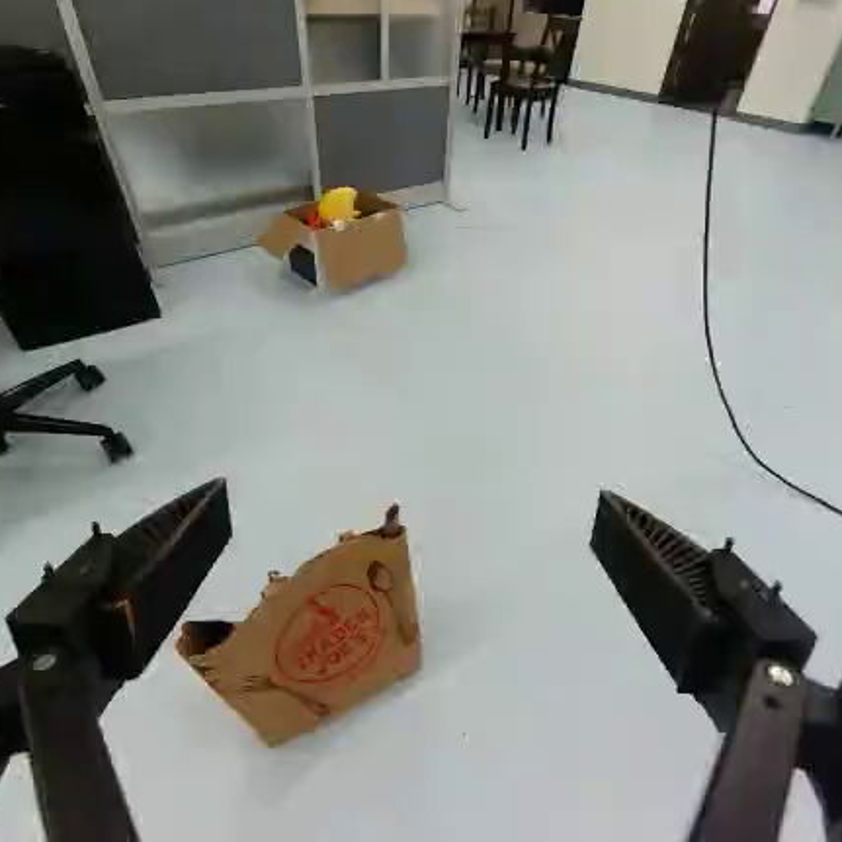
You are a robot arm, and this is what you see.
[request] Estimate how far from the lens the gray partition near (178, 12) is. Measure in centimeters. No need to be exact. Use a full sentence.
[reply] The camera sees the gray partition near (178, 12) at a depth of 160 cm.
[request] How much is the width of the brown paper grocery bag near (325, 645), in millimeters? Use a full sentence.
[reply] The brown paper grocery bag near (325, 645) has a width of 334 mm.
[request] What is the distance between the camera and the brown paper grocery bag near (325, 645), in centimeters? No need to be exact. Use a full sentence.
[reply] Looking through the camera, the brown paper grocery bag near (325, 645) is about 77 cm away.
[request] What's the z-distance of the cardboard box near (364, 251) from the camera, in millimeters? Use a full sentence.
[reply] The distance between the lens and the cardboard box near (364, 251) is 1968 mm.
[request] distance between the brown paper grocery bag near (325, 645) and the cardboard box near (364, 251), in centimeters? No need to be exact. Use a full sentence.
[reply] The Euclidean distance from the brown paper grocery bag near (325, 645) to the cardboard box near (364, 251) measures 157 cm.
